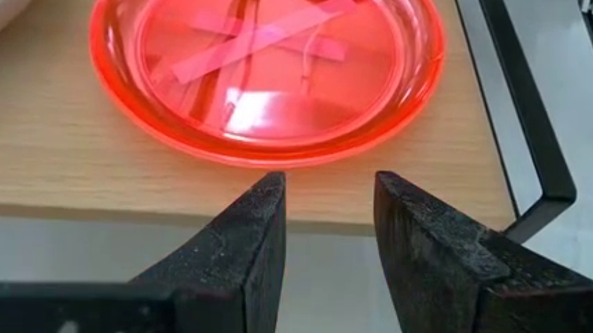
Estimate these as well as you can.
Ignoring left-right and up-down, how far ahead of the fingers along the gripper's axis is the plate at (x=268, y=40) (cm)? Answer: That'd be 11.8 cm.
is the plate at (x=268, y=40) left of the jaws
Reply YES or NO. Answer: YES.
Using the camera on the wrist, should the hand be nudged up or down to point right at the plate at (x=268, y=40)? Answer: Up, toward the plate at (x=268, y=40).
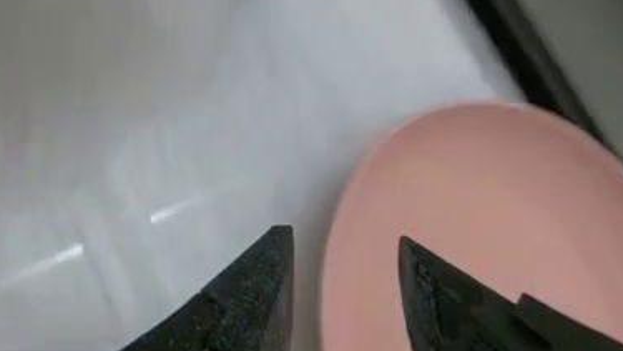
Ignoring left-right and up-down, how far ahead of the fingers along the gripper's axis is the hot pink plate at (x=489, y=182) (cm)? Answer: That'd be 13.1 cm.
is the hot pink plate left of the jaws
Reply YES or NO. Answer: NO.
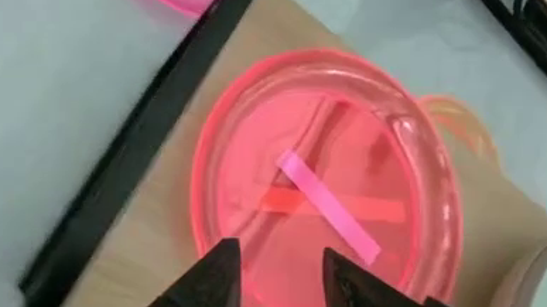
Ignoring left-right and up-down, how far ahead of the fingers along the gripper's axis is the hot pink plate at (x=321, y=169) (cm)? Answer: That'd be 12.8 cm.
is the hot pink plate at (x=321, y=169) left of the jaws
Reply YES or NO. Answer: NO.
